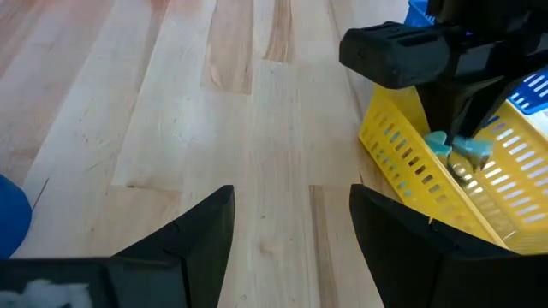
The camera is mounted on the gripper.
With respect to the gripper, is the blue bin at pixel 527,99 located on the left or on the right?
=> Right.
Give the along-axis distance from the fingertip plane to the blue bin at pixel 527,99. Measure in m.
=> Looks like 0.185 metres.
